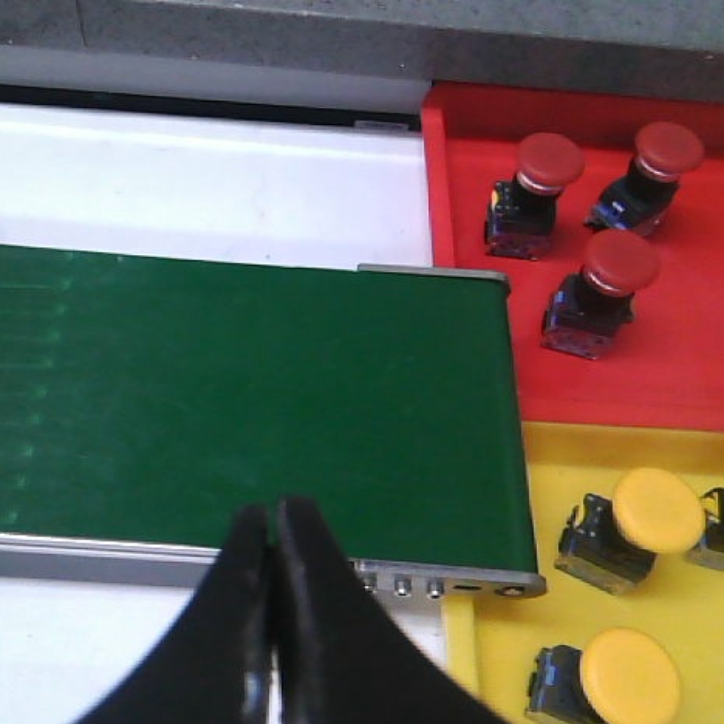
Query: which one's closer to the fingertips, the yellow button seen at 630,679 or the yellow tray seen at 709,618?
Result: the yellow button
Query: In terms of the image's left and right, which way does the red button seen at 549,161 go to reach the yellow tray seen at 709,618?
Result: right
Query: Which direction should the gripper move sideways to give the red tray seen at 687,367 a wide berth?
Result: left
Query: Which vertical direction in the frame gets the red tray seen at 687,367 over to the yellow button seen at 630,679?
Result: down
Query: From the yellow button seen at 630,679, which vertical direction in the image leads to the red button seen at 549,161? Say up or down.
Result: up
